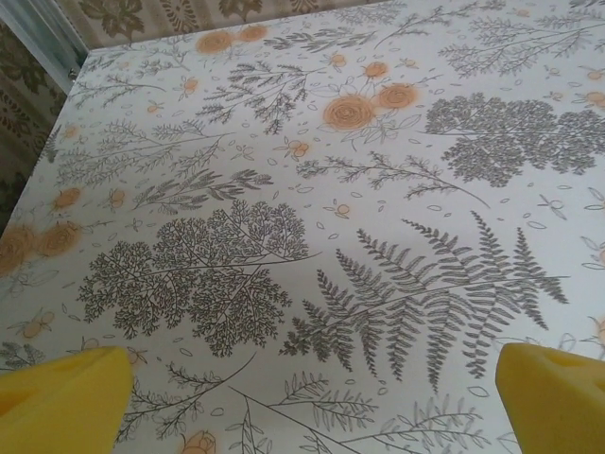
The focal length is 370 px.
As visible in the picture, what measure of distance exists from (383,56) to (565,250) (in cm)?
21.8

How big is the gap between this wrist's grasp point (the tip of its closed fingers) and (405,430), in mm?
115

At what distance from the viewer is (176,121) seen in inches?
12.66

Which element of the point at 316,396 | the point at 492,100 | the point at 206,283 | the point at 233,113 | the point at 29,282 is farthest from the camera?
the point at 233,113

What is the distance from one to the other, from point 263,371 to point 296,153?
6.19 inches

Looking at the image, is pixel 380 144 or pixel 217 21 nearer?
pixel 380 144

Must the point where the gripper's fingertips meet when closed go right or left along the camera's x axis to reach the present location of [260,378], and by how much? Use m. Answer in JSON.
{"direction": "left", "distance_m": 0.026}

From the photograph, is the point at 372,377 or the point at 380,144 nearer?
the point at 372,377

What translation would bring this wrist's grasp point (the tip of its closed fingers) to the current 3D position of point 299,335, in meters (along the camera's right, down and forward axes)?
(-0.006, 0.027, 0.115)

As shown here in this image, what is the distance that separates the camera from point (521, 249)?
8.47 inches

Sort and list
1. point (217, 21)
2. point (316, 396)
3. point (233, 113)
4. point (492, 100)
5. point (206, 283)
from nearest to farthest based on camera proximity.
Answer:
point (316, 396)
point (206, 283)
point (492, 100)
point (233, 113)
point (217, 21)

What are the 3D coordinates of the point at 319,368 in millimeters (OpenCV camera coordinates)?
(7, 76, 198)

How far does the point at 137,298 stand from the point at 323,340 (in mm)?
124

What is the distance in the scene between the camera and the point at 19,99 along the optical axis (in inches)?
15.16

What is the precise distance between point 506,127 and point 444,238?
0.106 meters

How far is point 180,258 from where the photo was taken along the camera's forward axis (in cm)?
24.7

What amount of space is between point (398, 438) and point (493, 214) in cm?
14.3

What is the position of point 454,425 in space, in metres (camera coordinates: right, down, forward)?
(0.071, 0.095, 0.175)

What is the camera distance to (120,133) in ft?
1.066

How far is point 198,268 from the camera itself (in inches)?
9.50

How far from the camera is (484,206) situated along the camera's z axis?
23.4cm

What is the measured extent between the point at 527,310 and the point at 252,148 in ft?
0.706

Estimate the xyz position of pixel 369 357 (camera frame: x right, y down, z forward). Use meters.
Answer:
(0.034, 0.069, 0.197)

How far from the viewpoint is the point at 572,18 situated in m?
0.315

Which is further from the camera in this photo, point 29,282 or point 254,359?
point 29,282

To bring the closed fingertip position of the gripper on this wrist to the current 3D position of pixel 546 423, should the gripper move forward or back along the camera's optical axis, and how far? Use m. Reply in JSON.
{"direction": "back", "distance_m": 0.017}

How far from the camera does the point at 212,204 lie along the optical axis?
0.876ft
